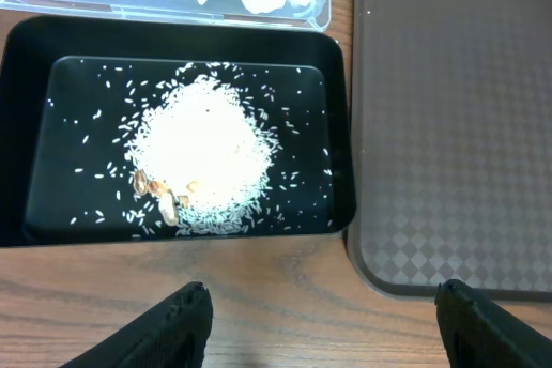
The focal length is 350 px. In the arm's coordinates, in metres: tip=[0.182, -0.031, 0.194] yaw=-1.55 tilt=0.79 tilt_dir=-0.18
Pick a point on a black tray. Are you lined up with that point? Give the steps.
Black tray: pixel (65, 51)
Spot straight below the gripper: (272, 291)
Gap right in the image ≈ -0.196 m
Gap up in the image ≈ 0.204 m
Image right, in the arm's axes = (cos(yaw), sin(yaw)) = (cos(-1.55), sin(-1.55)) = (0.021, -1.000)
Image up, in the arm's axes = (-sin(yaw), cos(yaw)) = (1.000, 0.021)
Move = gap right × image right + gap up × image up = -0.196 × (0.021, -1.000) + 0.204 × (1.000, 0.021) = (0.200, 0.200) m
Target = tip + move = (0.182, -0.031) + (0.200, 0.200) = (0.382, 0.169) m
Distance to move = √(0.200² + 0.200²) = 0.283 m
Lined up (within 0.02 m)? 0.283 ≥ 0.02, so no
